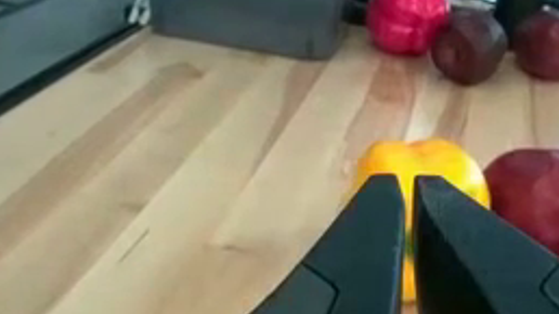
Is the width of the dark red apple at 471,42 above 3.5 cm?

yep

Is it the yellow pepper at 427,159 or the dark red apple at 471,42 that's closer to the camera?

yellow pepper

How far away from the viewer does the red pepper at 408,9 sit? (in centimetres) Number only.

68.5

